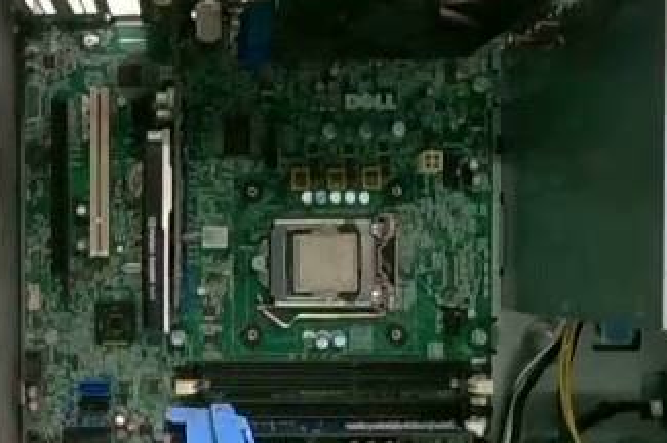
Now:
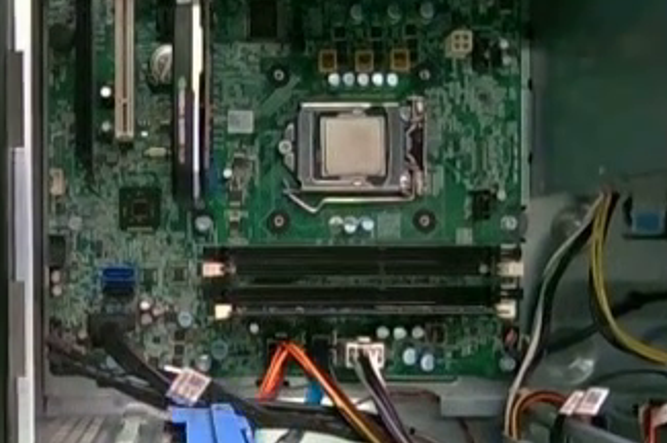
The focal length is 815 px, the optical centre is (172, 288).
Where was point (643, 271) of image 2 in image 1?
[613, 379]
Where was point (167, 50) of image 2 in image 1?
[141, 167]
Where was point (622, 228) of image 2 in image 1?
[592, 339]
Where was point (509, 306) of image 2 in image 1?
[479, 424]
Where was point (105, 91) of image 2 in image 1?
[81, 208]
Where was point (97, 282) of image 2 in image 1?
[73, 394]
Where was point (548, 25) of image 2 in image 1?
[518, 141]
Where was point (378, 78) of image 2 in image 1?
[350, 196]
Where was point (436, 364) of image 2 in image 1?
out of view
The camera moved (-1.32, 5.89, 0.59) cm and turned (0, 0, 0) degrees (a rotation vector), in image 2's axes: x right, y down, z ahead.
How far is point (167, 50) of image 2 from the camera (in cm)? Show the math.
Same point in image 1: (141, 167)
Lens distortion: small
Without the rotation = (141, 167) rotated by (0, 0, 0) degrees = (141, 167)
Parallax in y = 167 - 50 = 117 px
Pixels from centre = 167 - 288 = -121 px
Depth = (focal length · move down - pixels from centre · move ahead) / parallax = (815 · 5.89 - (-121) · 0.59) / 117 = (4800.35 - (-71.39)) / 117 = 4871.74 / 117 = 41.6 cm
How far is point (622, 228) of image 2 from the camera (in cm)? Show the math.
Same point in image 1: (592, 339)
Lens distortion: small
Without the rotation = (592, 339) rotated by (0, 0, 0) degrees = (592, 339)
Parallax in y = 339 - 228 = 111 px
Pixels from centre = 339 - 288 = 51 px
Depth = (focal length · move down - pixels from centre · move ahead) / parallax = (815 · 5.89 - 51 · 0.59) / 111 = (4800.35 - 30.09) / 111 = 4770.26 / 111 = 43.0 cm
